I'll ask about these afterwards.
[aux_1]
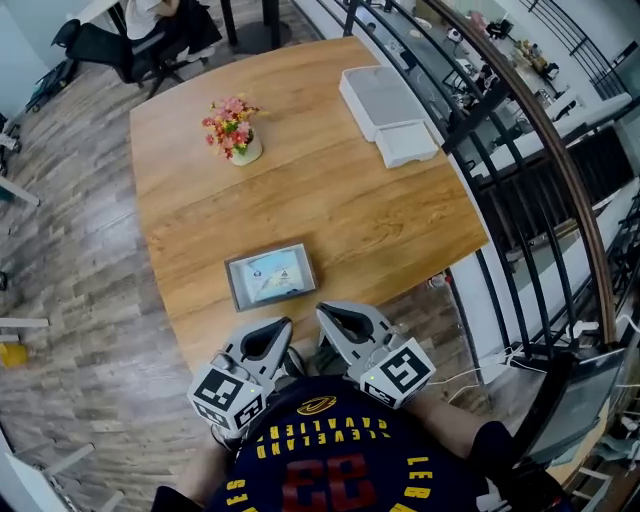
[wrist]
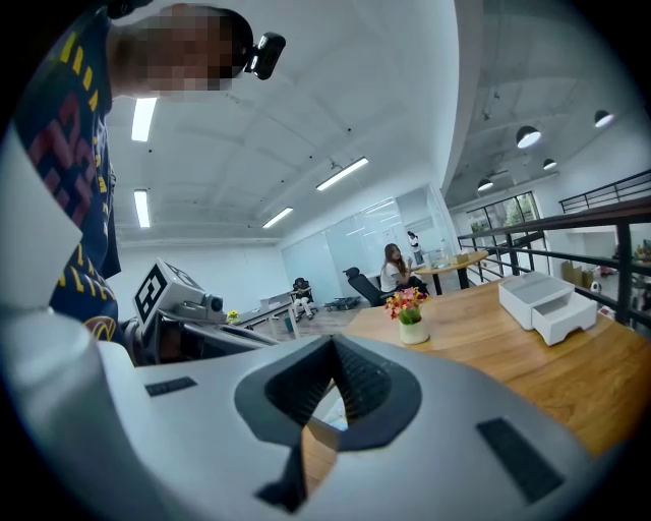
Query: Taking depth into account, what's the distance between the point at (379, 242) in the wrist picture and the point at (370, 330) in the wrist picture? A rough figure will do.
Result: 299 centimeters.
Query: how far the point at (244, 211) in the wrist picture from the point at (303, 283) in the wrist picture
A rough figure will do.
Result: 275 centimeters.
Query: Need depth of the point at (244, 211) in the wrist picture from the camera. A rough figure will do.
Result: 413 centimeters.
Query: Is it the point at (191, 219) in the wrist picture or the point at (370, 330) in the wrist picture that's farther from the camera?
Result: The point at (191, 219) in the wrist picture.
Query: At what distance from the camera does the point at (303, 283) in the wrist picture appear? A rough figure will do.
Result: 414 centimeters.
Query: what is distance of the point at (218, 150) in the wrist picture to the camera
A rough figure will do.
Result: 200 centimeters.
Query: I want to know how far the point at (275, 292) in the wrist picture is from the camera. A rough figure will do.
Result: 457 centimeters.
